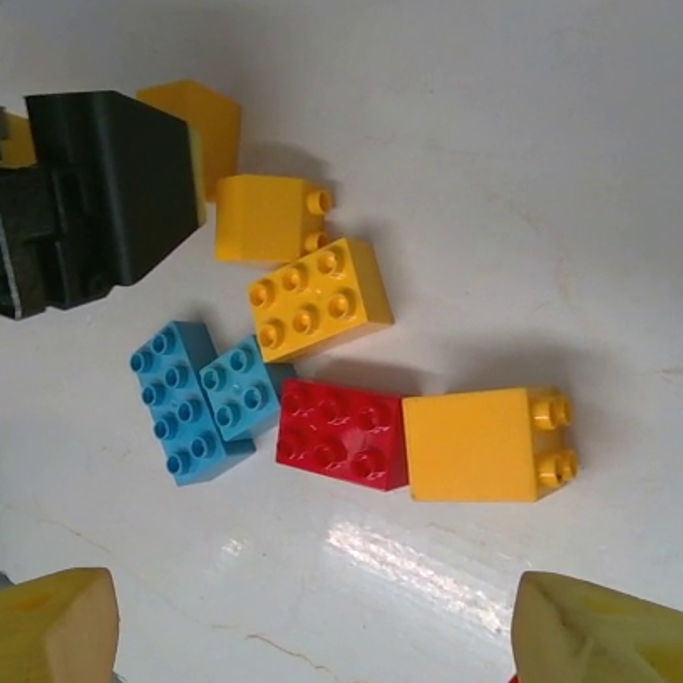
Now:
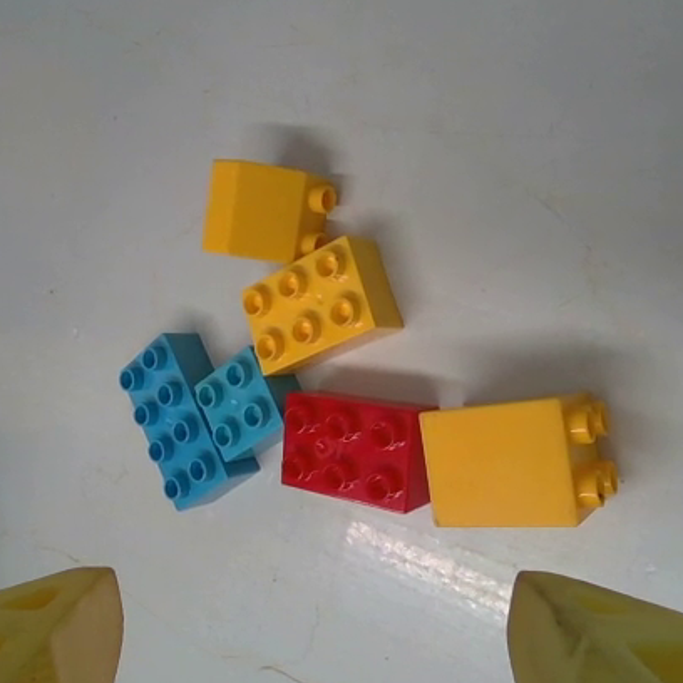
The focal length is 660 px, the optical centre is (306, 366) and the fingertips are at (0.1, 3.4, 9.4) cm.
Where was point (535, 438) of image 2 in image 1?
[503, 424]
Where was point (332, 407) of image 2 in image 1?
[324, 393]
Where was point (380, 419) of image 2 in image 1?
[368, 405]
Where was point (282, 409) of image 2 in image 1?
[279, 393]
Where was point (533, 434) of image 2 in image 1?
[501, 420]
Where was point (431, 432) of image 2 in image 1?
[412, 417]
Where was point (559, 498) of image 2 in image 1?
[522, 477]
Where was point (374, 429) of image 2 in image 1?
[361, 414]
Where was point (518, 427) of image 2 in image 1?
[489, 414]
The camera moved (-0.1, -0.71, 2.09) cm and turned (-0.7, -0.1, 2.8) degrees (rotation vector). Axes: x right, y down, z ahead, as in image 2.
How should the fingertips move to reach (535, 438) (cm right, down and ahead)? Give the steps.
Match in image 1: (503, 424)
Lens distortion: small
Without the rotation = (503, 424) rotated by (0.7, 0.1, -2.8) degrees = (506, 406)
Shift in y = 406 - 438 = -32 px
Pixels from centre = 406 - 366 = 40 px
Depth = (focal length · move down - pixels from centre · move ahead) / shift = (660 · (-0.71) - 40 · 2.09) / (-32) = (-468.6 - 83.6) / (-32) = -552.2 / (-32) = 17.3 cm
Right of the camera = (x - centre x) · depth / focal length = (535 - 306) · 17.3 / 660 = 6.0 cm
Down from the camera = (y - centre y) · depth / focal length = (438 - 366) · 17.3 / 660 = 1.9 cm
Offset = (right, down, depth) - fingertips = (6.0, 1.9, 17.3) - (0.1, 3.4, 9.4) = (5.9, -1.5, 7.9) cm
Is that point where the fingertips would close? no
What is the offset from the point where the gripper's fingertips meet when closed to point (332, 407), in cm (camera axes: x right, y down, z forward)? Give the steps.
Match in image 1: (324, 393)
Lens distortion: small
Without the rotation = (324, 393) rotated by (0.7, 0.1, -2.8) degrees = (326, 384)
Shift in y = 384 - 407 = -23 px
Pixels from centre = 384 - 366 = 18 px
Depth = (focal length · move down - pixels from centre · move ahead) / shift = (660 · (-0.71) - 18 · 2.09) / (-23) = (-468.6 - 37.62) / (-23) = -506.22 / (-23) = 22.0 cm
Right of the camera = (x - centre x) · depth / focal length = (332 - 306) · 22.0 / 660 = 0.9 cm
Down from the camera = (y - centre y) · depth / focal length = (407 - 366) · 22.0 / 660 = 1.4 cm
Offset = (right, down, depth) - fingertips = (0.9, 1.4, 22.0) - (0.1, 3.4, 9.4) = (0.8, -2.0, 12.6) cm
Is that point where the fingertips would close? no
